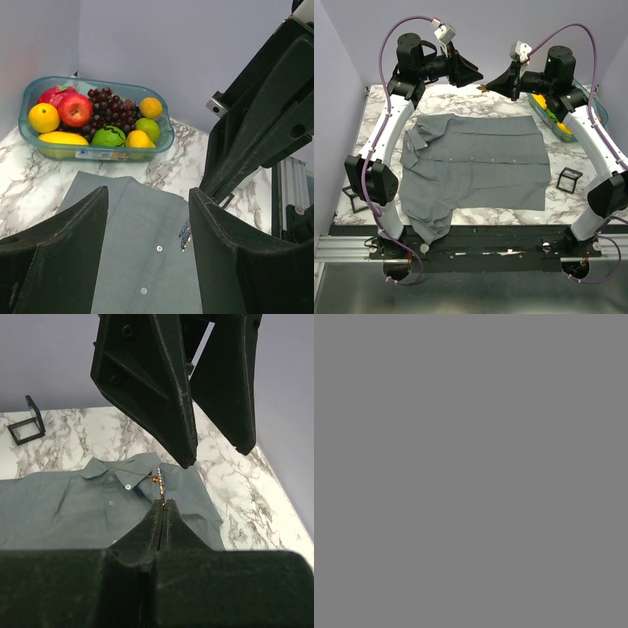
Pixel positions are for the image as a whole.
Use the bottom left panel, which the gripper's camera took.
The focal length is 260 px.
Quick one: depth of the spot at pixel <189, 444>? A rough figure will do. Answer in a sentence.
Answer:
In camera coordinates, the spot at pixel <189, 444> has a depth of 5 inches.
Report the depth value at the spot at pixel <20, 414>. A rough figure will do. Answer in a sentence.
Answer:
Seen from the camera, the spot at pixel <20, 414> lies at a depth of 28 inches.
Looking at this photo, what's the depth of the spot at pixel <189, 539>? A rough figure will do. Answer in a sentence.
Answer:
The z-distance from the camera to the spot at pixel <189, 539> is 3 inches.
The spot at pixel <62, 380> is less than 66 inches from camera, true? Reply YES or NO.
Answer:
YES
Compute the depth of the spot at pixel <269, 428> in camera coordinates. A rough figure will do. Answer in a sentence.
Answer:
From where the picture was taken, the spot at pixel <269, 428> is about 27 inches away.
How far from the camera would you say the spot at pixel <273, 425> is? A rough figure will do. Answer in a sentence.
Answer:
The distance between the lens and the spot at pixel <273, 425> is 26 inches.
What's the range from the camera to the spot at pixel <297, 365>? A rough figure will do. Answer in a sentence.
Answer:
From the viewpoint of this photo, the spot at pixel <297, 365> is 22 inches away.
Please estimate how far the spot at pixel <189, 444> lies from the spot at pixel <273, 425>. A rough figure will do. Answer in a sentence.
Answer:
A straight line from the spot at pixel <189, 444> to the spot at pixel <273, 425> would be 24 inches long.
